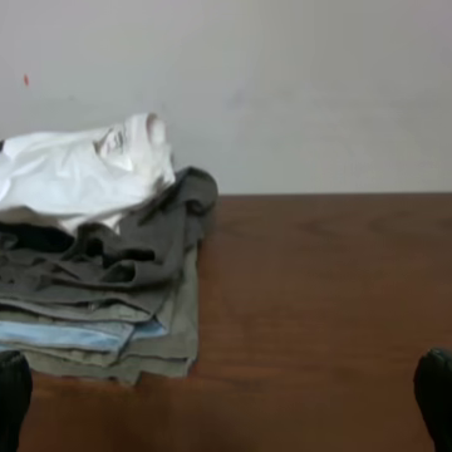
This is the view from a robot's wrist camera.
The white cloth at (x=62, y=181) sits 37 centimeters from the camera.
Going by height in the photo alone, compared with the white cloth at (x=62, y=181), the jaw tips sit lower.
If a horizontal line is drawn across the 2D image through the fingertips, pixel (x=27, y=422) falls below it.
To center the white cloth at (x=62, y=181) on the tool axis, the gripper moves 15 centimeters to the left and 5 centimeters down.
